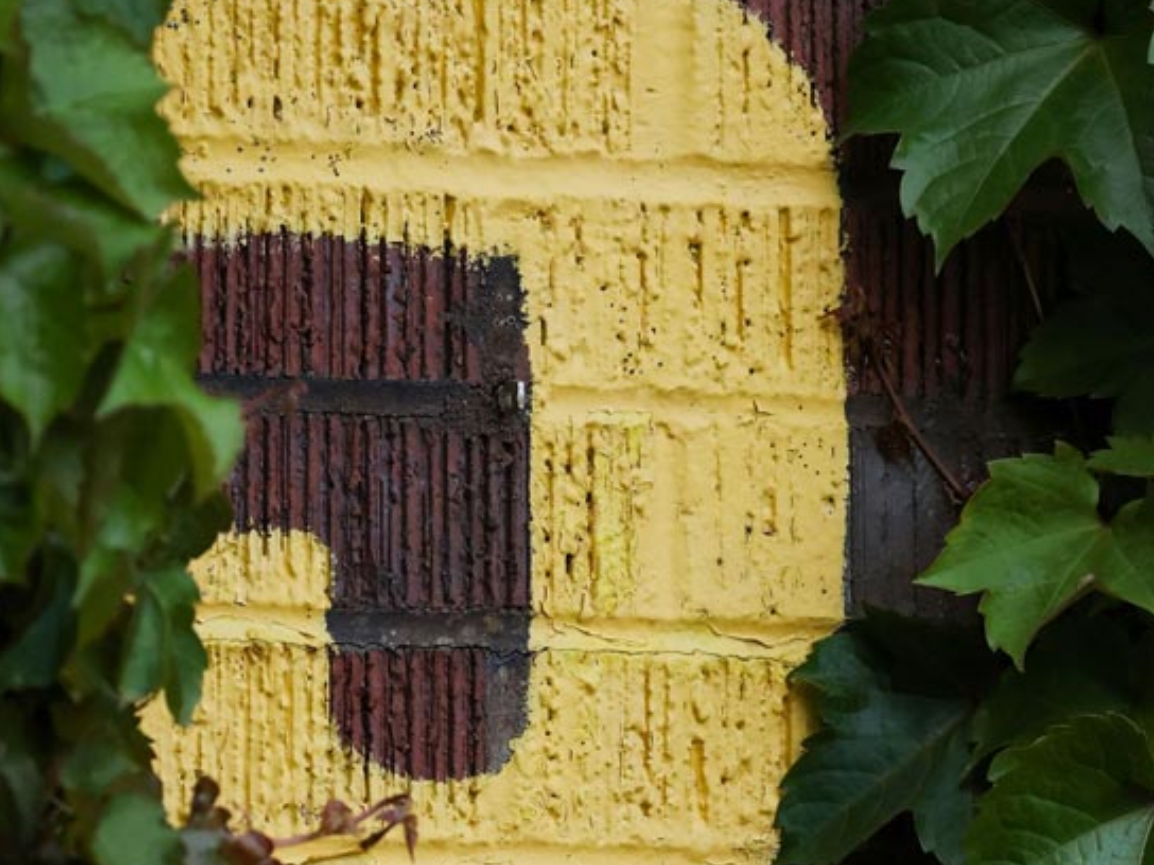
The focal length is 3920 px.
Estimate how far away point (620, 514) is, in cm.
118.9
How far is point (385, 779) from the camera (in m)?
1.164
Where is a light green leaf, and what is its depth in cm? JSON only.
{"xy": [1017, 96], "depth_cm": 118.2}
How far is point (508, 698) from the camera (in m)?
1.174
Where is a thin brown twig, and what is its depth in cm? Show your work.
Location: (913, 429)
Endpoints: (868, 344), (962, 503)
Apparent size = sqrt((962 - 868)^2 + (503 - 344)^2) = 185 px
Real size: about 5.7 cm
Distance = focal length * real size / apparent size = 3920 * 5.7 / 185 = 120.8 cm
